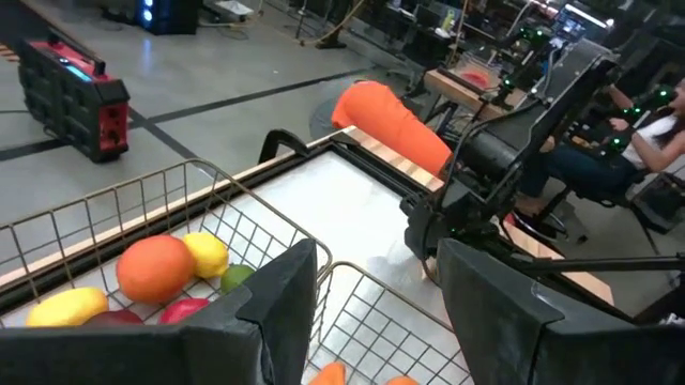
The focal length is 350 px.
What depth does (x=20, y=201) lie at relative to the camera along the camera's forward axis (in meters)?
1.377

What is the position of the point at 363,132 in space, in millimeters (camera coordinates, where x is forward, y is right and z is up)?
(966, 48, 178)

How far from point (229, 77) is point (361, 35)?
2.539 metres

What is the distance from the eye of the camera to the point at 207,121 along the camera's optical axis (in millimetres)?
2303

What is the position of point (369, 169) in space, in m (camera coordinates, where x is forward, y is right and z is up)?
(0.813, 0.055, 0.062)

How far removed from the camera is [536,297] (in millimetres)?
67

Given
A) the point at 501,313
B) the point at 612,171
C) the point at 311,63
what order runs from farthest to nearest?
the point at 311,63, the point at 612,171, the point at 501,313

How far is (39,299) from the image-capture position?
35.8 centimetres

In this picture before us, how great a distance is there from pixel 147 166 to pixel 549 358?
2042 mm

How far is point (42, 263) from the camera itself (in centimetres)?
38.3

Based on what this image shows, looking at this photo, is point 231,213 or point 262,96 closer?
point 231,213

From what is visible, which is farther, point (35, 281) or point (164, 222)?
point (164, 222)

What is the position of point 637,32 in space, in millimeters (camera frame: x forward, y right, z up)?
(3568, 3024, 1699)

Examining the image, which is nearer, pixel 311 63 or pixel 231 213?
pixel 231 213

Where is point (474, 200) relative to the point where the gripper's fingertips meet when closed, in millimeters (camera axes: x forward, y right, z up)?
(325, 151, 13)

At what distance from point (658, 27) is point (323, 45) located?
3719 millimetres

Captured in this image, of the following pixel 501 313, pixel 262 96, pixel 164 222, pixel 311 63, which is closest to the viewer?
pixel 501 313

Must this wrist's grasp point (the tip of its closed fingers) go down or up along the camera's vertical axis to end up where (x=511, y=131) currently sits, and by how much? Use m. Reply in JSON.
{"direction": "up", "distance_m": 0.102}

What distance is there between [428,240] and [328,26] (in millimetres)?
5051

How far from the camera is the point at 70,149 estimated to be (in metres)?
1.678

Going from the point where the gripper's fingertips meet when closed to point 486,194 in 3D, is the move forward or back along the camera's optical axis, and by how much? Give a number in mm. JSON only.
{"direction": "forward", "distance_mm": 333}

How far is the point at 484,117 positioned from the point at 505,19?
3.016 m

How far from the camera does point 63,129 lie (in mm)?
1649

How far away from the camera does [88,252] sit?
15.93 inches

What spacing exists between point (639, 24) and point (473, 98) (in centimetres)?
327.0

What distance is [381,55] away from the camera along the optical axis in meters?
4.765

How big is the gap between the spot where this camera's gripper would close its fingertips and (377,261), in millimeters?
500
